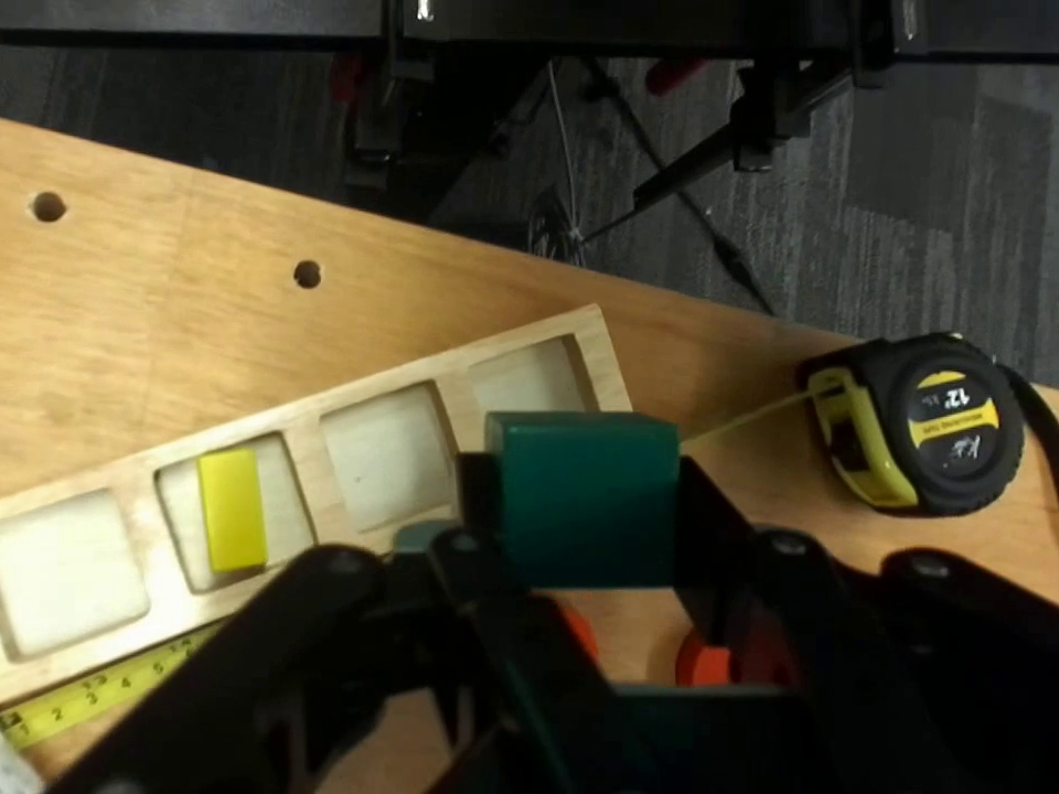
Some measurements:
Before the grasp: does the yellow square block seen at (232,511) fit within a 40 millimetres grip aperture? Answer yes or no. Yes
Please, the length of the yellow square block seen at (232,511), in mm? 33 millimetres.
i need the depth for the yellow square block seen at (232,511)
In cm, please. Approximately 22.2 centimetres.
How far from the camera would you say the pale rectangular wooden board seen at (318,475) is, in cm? Roughly 24.5 centimetres.
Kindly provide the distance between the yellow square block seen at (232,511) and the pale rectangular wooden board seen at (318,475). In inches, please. I get 1.3 inches.
